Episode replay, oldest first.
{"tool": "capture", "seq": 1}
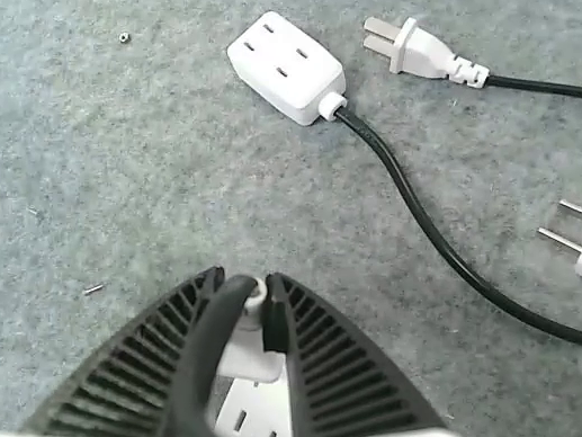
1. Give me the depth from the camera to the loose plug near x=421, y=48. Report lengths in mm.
233
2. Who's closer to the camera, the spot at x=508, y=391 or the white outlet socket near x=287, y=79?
spot at x=508, y=391
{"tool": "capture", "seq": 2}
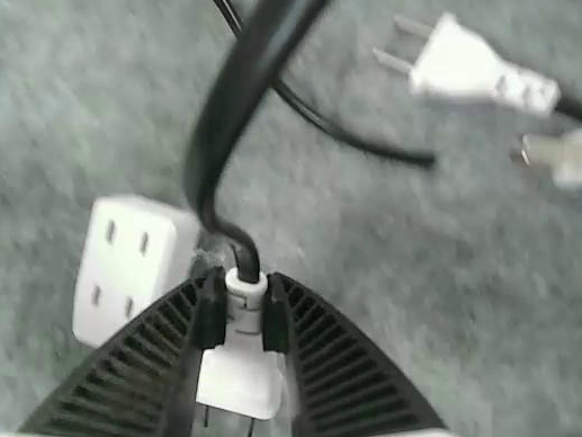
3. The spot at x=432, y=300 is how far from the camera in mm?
174
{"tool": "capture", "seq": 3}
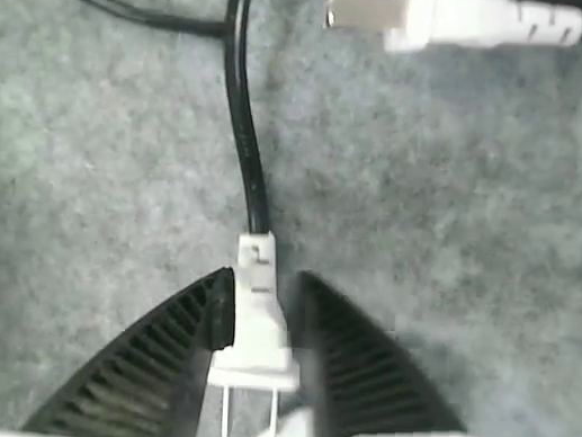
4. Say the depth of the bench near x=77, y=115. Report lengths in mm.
147
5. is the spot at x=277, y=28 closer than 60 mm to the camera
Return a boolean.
false
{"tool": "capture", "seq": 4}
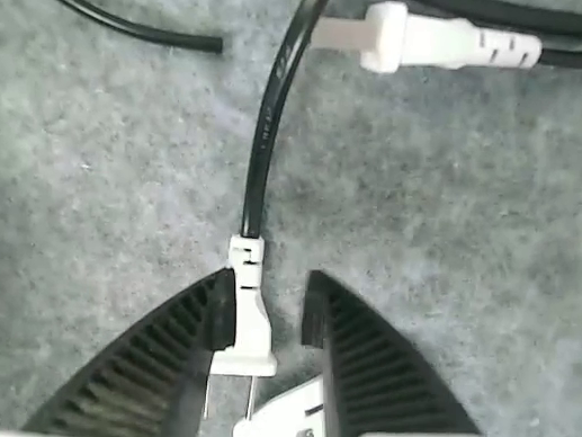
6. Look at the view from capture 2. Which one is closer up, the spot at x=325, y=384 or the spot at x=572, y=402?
spot at x=325, y=384
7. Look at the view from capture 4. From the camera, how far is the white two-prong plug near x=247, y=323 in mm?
158
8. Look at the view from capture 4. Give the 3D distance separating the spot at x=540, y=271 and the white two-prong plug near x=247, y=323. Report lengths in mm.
88
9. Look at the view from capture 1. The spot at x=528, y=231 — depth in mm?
205
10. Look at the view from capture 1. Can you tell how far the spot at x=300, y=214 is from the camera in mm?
241
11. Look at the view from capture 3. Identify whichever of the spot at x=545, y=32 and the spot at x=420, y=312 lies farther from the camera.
spot at x=420, y=312
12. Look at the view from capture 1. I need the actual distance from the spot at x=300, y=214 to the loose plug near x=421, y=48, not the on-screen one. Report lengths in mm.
93
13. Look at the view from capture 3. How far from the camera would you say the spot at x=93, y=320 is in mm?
155
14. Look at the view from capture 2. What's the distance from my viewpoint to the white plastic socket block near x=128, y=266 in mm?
165
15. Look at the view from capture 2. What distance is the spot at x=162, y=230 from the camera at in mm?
164
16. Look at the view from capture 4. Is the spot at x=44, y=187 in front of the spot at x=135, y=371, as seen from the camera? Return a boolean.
false
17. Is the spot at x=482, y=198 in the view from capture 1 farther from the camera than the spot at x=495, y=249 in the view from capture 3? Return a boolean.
true
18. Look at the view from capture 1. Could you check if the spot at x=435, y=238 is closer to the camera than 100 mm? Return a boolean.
false
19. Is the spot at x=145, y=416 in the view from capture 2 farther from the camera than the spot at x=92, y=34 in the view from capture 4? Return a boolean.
false
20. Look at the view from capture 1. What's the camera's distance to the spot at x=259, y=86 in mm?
262
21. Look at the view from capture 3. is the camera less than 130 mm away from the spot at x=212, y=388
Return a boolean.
false
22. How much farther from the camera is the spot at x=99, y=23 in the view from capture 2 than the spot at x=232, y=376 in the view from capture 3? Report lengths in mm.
62
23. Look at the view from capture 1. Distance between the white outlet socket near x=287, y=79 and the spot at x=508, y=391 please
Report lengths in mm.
161
